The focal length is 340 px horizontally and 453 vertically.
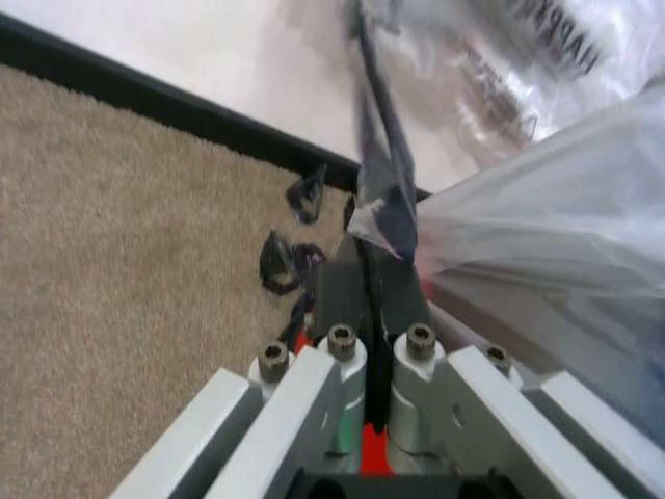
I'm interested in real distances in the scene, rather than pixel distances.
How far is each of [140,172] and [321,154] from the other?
0.236 meters

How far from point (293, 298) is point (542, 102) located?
1.080 ft

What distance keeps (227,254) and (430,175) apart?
13.18 inches

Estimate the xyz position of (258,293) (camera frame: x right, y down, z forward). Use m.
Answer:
(-0.090, 0.039, 0.427)

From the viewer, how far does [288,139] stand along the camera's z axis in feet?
1.535

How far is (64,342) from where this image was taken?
311 mm

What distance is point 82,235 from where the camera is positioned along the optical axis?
1.139 ft

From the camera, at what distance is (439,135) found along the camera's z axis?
46.9 cm

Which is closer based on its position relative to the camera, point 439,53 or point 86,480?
point 86,480

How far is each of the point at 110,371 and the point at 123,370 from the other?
10mm

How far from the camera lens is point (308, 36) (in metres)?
0.300

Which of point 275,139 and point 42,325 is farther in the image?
point 275,139

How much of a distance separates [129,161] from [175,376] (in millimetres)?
199

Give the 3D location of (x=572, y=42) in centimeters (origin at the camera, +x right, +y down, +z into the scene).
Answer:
(22.5, -14.7, 30.9)

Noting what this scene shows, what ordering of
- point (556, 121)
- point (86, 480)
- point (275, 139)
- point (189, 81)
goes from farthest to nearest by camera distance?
point (275, 139)
point (189, 81)
point (556, 121)
point (86, 480)

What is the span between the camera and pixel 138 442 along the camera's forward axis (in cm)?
31.5

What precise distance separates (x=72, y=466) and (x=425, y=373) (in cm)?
33.4

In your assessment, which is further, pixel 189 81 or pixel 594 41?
pixel 189 81

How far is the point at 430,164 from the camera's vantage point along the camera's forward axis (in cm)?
53.0

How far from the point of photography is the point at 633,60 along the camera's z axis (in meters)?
0.299

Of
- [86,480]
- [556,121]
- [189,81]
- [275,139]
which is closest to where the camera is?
[86,480]

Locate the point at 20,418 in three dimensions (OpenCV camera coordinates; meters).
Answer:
(-0.258, 0.103, 0.280)

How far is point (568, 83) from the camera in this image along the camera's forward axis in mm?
325
